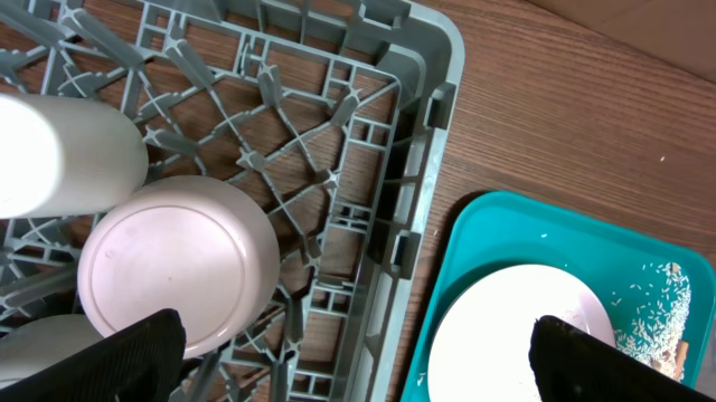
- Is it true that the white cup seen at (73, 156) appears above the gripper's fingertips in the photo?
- Yes.
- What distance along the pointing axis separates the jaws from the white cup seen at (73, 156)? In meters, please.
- 0.095 meters more.
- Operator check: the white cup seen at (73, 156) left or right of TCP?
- Left for the white cup seen at (73, 156).
